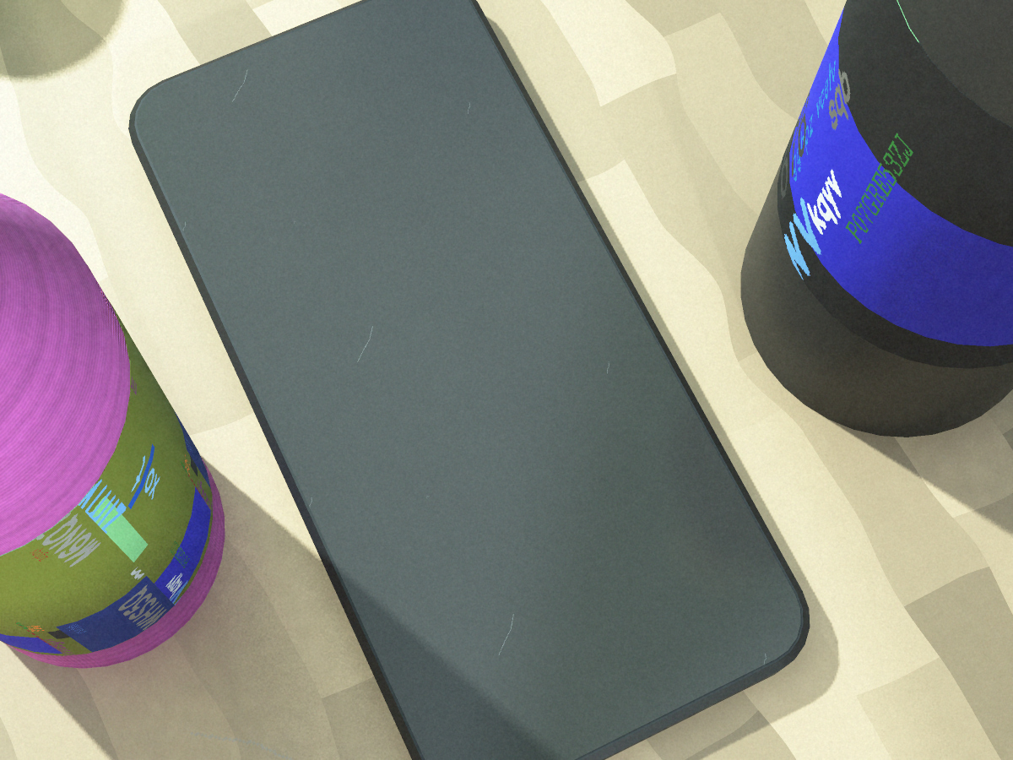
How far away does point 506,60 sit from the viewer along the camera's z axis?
12.44 inches

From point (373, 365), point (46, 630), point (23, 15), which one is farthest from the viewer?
point (23, 15)

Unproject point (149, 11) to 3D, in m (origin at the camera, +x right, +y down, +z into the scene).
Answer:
(-0.075, -0.078, 0.327)

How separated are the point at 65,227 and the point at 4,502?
0.13m

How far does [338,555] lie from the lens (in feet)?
0.92

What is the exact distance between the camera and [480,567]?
281mm

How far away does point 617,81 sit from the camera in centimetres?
32.3

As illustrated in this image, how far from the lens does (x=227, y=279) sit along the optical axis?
0.30 meters

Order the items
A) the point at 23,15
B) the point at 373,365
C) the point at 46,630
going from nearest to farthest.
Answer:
the point at 46,630, the point at 373,365, the point at 23,15

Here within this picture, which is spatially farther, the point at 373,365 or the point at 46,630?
the point at 373,365

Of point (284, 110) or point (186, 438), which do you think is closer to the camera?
point (186, 438)

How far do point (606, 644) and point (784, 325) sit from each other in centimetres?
6.7

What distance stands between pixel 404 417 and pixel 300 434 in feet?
0.06

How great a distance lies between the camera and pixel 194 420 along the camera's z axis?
29.7cm

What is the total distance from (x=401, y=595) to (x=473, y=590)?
0.043ft

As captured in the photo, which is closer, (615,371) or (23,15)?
(615,371)

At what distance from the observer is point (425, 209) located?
11.96 inches

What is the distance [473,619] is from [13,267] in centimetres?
12.3

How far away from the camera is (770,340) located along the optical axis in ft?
0.97

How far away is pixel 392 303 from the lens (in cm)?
29.7

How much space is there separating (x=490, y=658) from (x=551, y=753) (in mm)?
20

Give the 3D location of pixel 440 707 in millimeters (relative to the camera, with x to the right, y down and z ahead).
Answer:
(-12, 58, 272)

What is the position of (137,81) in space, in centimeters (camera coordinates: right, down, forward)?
(-7.7, -6.2, 32.1)
